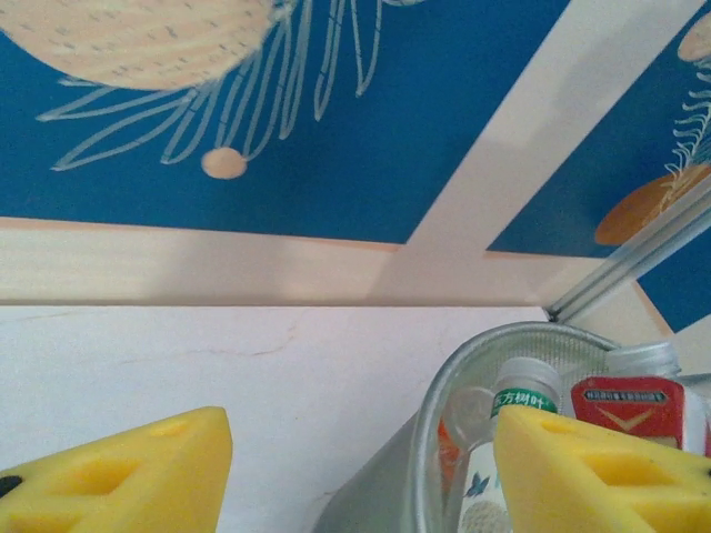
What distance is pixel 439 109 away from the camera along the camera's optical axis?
384 mm

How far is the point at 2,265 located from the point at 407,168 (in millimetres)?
400

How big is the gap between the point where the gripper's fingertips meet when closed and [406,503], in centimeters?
13.3

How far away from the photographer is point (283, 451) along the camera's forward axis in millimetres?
458

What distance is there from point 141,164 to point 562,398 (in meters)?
0.365

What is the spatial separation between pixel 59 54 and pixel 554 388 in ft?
1.268

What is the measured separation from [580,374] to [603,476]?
0.279 meters

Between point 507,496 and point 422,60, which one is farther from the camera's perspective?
point 422,60

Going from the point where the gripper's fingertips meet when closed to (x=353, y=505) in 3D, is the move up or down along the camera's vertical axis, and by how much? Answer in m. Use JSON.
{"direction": "down", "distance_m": 0.144}

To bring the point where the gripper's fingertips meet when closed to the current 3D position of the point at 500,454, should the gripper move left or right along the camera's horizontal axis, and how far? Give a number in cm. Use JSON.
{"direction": "right", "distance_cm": 2.9}

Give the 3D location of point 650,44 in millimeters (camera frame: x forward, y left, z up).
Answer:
(379, -258, 194)

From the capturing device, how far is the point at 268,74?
323 mm

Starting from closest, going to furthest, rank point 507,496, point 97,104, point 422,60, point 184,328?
point 507,496
point 97,104
point 422,60
point 184,328

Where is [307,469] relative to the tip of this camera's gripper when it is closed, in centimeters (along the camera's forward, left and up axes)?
(36.2, 5.3, -17.8)

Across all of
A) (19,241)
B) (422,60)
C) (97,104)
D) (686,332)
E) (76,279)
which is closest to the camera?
(97,104)

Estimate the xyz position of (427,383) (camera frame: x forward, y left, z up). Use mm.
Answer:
(578, -94, -156)

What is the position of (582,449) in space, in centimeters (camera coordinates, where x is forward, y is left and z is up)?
(7.0, -3.7, -3.0)

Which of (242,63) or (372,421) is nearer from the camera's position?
(242,63)

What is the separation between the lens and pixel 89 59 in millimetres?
286

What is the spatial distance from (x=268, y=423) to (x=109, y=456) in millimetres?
426

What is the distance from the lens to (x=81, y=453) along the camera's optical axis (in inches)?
2.77

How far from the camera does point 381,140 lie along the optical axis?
1.304 ft

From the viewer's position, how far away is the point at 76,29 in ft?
0.886

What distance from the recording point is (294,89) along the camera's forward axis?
338 millimetres

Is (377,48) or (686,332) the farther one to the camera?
(686,332)

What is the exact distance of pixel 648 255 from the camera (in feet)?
2.160

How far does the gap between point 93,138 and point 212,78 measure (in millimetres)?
105
